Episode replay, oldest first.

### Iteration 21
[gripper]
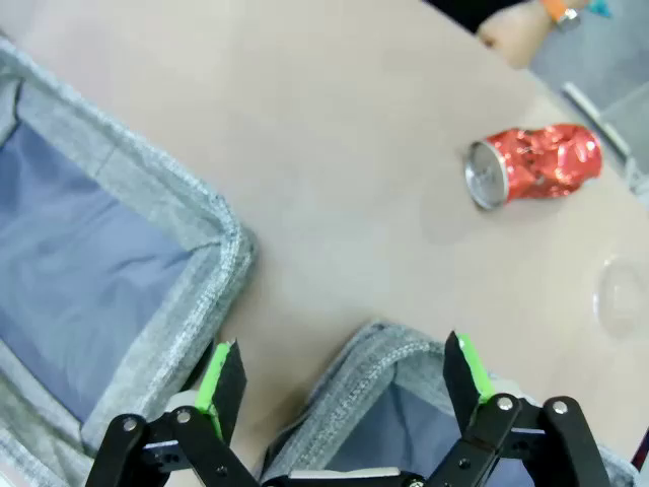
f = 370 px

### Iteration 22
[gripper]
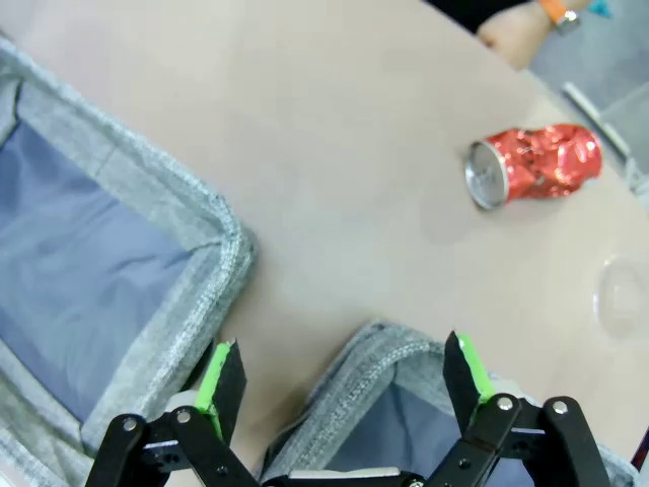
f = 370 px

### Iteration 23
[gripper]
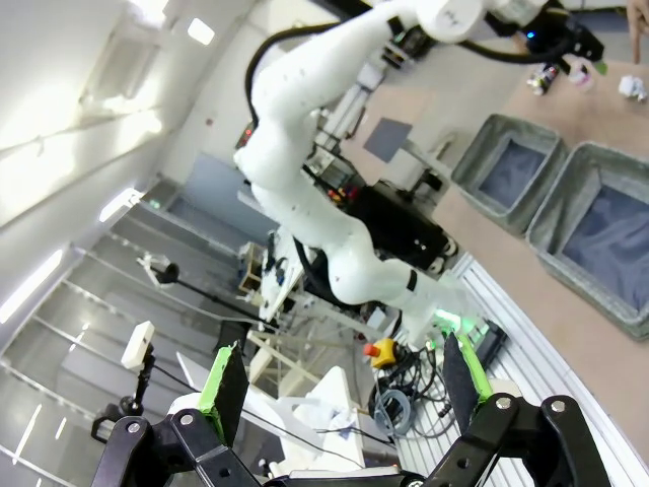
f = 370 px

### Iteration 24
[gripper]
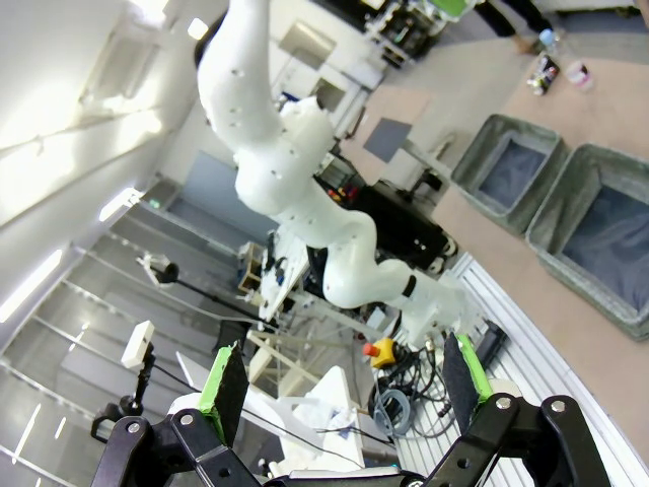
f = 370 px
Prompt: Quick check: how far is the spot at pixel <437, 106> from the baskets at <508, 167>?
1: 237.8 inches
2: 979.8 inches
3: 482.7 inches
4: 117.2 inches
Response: 4

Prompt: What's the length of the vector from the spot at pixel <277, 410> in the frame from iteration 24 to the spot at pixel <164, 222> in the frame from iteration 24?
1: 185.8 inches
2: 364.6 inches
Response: 1

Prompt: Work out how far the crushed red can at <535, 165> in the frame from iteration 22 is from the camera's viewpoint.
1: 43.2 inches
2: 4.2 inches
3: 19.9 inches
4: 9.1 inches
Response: 4

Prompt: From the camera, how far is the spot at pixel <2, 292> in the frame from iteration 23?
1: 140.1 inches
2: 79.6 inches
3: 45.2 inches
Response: 2

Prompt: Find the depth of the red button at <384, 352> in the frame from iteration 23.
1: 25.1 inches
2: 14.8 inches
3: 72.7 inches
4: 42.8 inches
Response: 4

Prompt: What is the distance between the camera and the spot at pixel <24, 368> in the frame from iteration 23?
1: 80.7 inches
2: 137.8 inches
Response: 1

